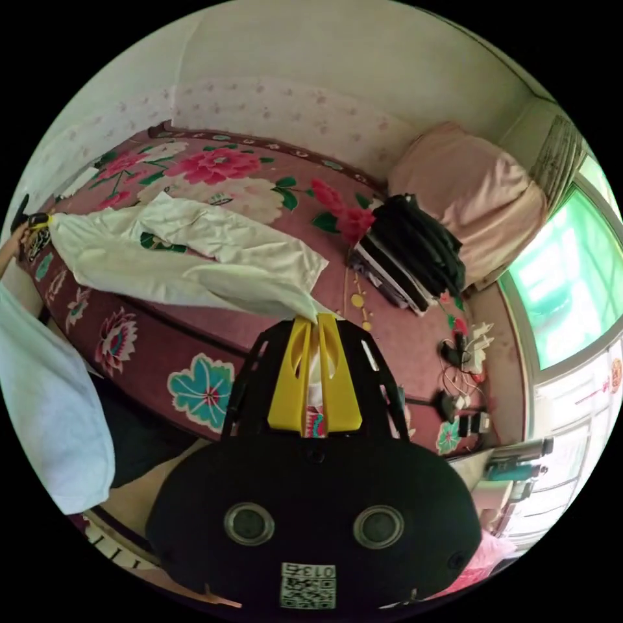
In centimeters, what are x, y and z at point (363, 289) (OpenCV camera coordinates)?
(23.3, -12.3, 81.8)

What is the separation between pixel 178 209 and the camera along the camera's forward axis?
630 millimetres

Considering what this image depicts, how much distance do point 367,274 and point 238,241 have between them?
59.7 cm

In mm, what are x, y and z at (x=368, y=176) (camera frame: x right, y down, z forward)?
(568, -1418, 1494)

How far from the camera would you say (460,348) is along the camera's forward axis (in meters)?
0.91

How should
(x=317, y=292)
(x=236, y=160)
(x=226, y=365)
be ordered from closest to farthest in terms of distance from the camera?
(x=226, y=365)
(x=317, y=292)
(x=236, y=160)

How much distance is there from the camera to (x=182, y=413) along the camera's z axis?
408mm

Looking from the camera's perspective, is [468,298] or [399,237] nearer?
[399,237]

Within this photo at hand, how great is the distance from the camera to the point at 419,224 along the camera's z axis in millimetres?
581

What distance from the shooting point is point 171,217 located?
1.994 ft

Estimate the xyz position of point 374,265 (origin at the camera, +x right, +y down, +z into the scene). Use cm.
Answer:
(27.8, -23.1, 79.0)

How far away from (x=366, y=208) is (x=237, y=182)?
0.89 meters

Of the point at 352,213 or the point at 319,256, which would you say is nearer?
the point at 319,256

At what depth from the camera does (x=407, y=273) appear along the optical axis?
75.3cm

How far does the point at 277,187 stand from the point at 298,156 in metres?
0.71

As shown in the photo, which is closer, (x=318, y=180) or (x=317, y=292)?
(x=317, y=292)

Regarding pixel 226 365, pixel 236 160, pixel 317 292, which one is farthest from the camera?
pixel 236 160

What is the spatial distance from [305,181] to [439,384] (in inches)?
59.09

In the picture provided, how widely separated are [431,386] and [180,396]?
3.339 ft

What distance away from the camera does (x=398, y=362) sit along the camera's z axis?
722 mm

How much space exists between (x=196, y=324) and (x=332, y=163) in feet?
5.83

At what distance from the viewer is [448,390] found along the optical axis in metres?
0.77

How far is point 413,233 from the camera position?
0.60 m
